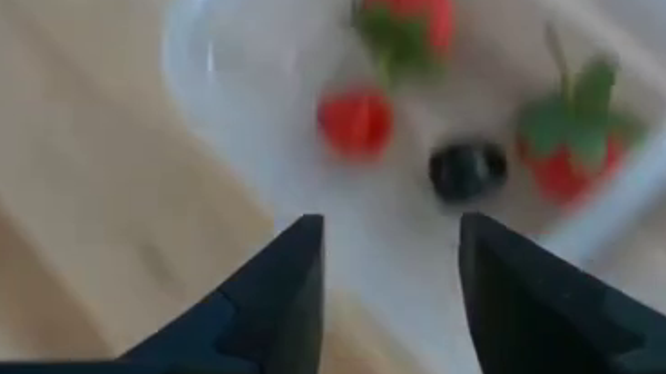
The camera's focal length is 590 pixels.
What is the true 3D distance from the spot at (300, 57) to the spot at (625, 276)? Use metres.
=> 0.138 metres.
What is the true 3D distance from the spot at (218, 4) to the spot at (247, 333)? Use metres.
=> 0.198 metres.
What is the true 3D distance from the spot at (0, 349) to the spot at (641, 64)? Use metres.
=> 0.290 metres.
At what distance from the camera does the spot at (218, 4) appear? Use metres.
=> 0.237 metres.
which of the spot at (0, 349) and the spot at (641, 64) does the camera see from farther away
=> The spot at (0, 349).
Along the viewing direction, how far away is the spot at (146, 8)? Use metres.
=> 0.247 metres.
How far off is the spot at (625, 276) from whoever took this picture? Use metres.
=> 0.191 metres.
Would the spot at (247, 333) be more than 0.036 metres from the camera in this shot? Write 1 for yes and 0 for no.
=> 1
